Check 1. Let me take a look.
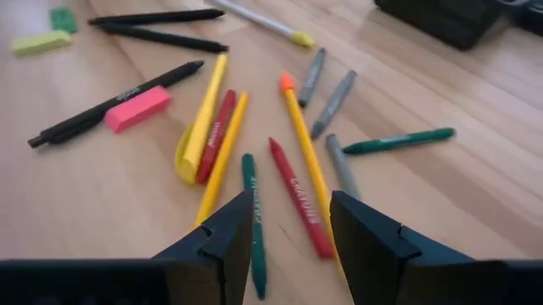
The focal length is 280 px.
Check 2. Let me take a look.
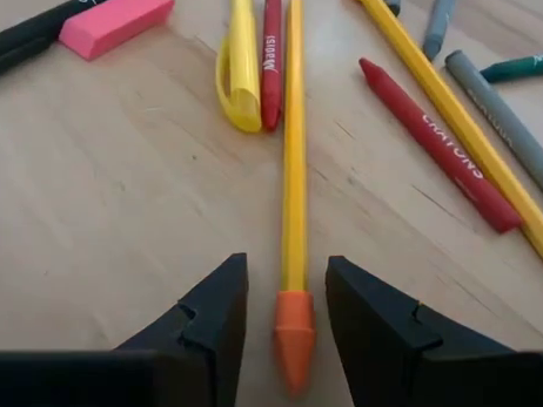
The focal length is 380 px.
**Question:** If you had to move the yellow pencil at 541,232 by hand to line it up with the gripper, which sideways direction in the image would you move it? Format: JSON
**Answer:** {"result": "left"}

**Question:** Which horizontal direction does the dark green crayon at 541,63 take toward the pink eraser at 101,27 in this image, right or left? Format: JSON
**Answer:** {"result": "left"}

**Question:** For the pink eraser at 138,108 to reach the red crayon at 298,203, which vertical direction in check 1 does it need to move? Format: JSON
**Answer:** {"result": "down"}

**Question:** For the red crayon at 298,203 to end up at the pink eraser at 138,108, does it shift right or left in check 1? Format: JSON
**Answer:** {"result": "left"}

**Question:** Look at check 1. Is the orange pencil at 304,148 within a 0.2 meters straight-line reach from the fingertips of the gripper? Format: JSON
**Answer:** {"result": true}

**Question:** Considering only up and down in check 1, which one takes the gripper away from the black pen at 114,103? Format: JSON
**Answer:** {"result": "down"}

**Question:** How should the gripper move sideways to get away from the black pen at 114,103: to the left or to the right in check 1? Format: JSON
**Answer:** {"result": "right"}

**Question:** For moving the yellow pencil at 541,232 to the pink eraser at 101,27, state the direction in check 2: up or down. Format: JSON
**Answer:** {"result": "up"}

